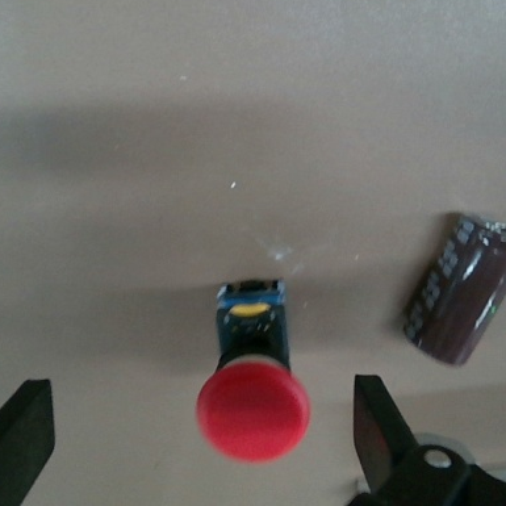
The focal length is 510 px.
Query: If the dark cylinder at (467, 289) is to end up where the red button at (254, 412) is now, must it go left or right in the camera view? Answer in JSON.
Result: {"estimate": "left"}
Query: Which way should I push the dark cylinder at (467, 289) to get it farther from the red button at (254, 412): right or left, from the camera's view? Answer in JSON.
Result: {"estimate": "right"}
